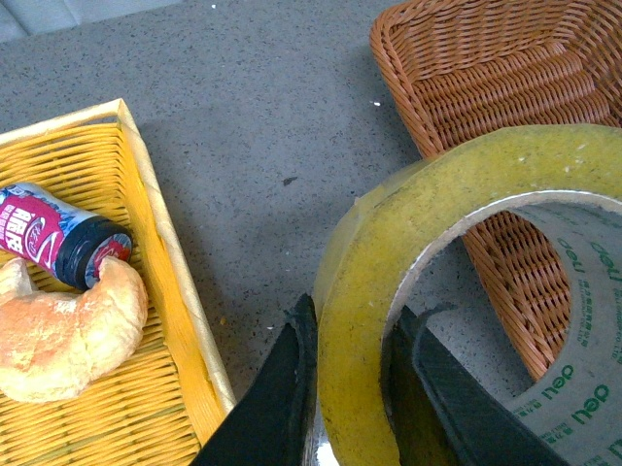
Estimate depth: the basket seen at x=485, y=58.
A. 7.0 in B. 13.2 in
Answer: B
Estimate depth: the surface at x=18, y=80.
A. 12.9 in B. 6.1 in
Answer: A
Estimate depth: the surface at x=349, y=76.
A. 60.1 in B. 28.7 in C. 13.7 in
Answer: C
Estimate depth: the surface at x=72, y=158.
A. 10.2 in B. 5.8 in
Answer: A
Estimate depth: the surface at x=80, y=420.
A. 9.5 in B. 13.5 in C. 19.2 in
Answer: A
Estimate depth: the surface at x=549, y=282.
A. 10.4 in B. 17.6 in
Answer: A
